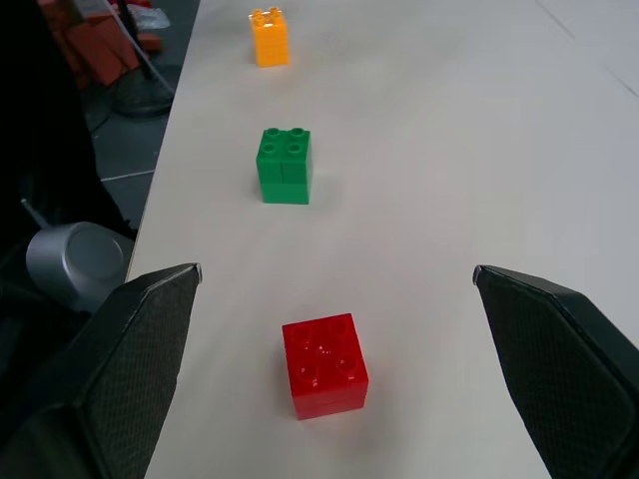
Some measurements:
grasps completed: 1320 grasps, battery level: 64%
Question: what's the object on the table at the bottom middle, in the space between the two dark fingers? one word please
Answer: block

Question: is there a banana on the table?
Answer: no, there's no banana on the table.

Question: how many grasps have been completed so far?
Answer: 1320 grasps

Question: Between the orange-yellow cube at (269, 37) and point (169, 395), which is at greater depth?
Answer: orange-yellow cube at (269, 37)

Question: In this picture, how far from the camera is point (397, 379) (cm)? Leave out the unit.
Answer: 18

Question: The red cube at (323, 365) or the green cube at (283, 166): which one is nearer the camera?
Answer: red cube

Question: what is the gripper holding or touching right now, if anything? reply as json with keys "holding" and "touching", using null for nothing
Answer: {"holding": null, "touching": null}

